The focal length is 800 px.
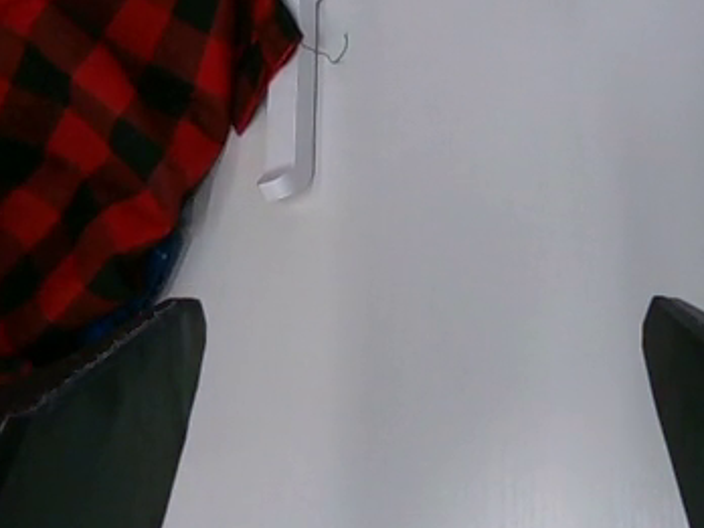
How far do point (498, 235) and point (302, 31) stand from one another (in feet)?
0.730

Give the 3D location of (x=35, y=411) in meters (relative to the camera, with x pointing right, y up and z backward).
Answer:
(-0.035, -0.016, -0.092)

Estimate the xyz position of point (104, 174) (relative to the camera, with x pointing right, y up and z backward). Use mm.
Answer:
(-178, 65, -588)

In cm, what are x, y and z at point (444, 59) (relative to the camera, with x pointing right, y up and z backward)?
(6.2, 13.8, -52.3)

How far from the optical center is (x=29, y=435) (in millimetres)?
89

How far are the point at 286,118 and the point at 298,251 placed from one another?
9.6 centimetres

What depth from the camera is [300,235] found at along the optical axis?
565mm

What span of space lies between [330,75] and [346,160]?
72mm

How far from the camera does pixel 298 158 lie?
55.5 cm

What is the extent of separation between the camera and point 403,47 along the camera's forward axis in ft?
1.787

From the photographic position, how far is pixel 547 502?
1.403 feet

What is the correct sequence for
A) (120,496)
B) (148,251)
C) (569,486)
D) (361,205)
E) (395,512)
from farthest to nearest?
(148,251)
(361,205)
(395,512)
(569,486)
(120,496)

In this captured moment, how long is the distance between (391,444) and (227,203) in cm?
23.1

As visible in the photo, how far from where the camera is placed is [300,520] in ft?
1.699

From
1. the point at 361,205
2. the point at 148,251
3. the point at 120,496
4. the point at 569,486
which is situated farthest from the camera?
the point at 148,251

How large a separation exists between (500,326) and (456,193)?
0.091m

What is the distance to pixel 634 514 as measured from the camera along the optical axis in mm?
400

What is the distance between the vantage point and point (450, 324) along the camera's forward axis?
48.3 centimetres

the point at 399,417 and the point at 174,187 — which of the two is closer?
the point at 399,417

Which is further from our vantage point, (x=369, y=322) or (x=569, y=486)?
(x=369, y=322)

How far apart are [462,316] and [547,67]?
6.41 inches

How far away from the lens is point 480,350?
467 millimetres

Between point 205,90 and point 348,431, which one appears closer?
point 348,431
